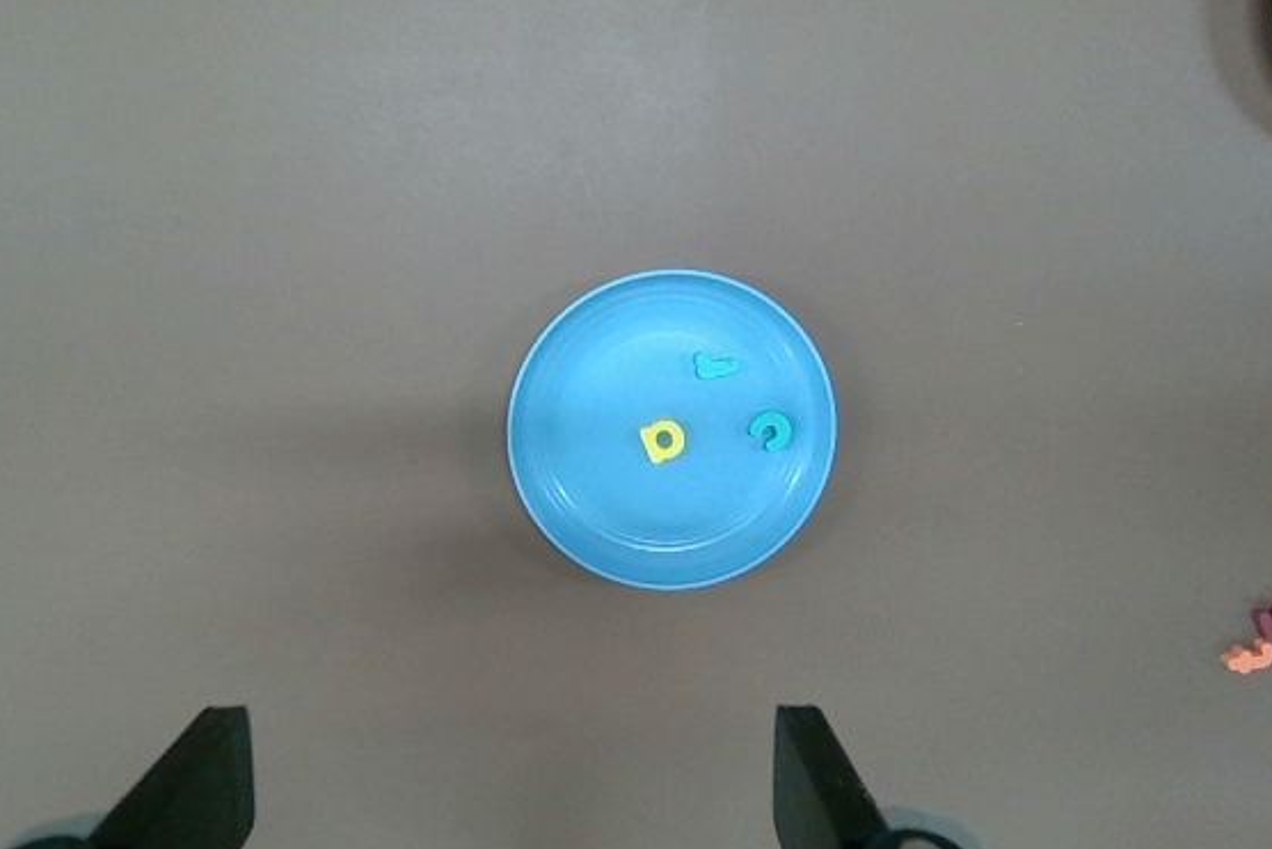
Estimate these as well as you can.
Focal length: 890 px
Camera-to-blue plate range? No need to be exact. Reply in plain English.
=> About 22 inches from the camera.
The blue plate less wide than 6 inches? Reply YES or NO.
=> NO
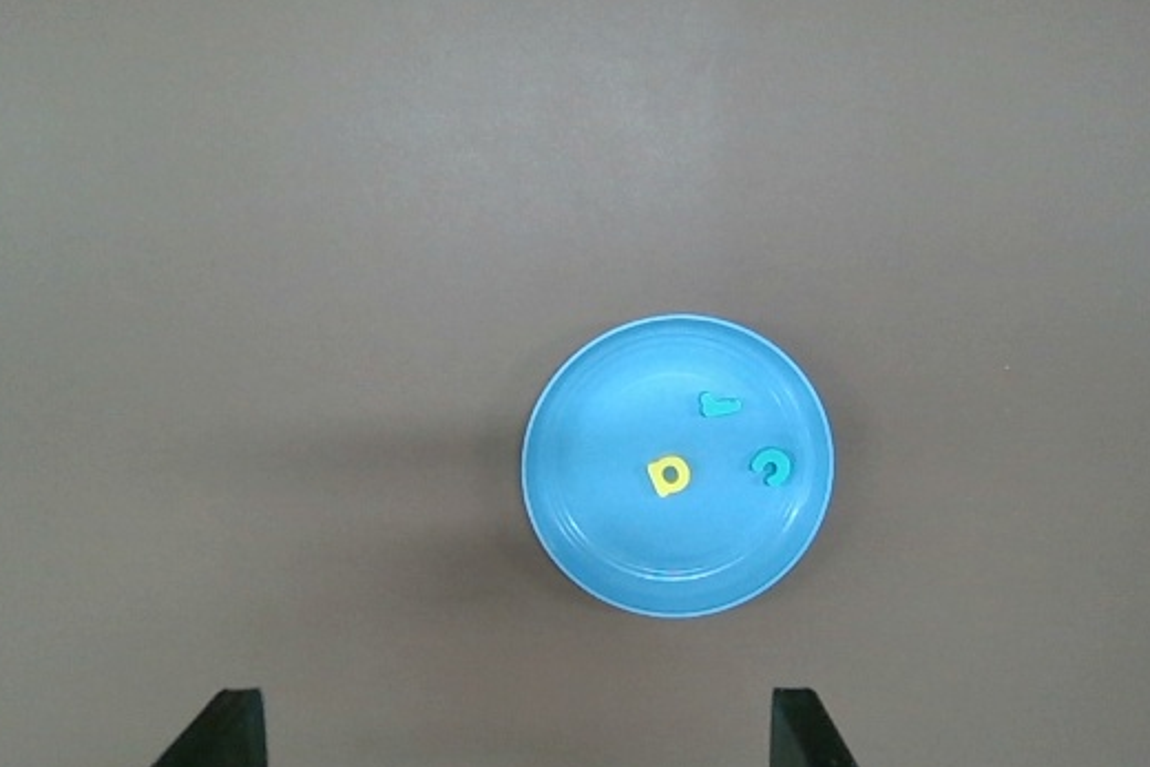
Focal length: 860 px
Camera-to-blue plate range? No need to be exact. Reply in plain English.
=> About 22 inches from the camera.
